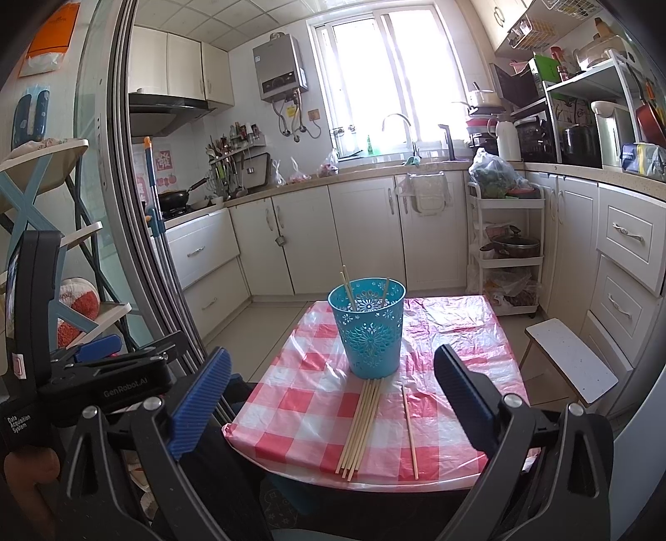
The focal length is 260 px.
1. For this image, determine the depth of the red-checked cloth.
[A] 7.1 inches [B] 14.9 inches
B
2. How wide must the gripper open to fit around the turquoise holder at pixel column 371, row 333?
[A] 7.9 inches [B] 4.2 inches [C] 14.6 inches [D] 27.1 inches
B
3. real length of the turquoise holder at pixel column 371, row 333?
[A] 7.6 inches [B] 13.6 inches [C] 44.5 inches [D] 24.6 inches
A
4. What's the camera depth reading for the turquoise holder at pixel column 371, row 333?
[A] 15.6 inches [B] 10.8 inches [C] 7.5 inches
A
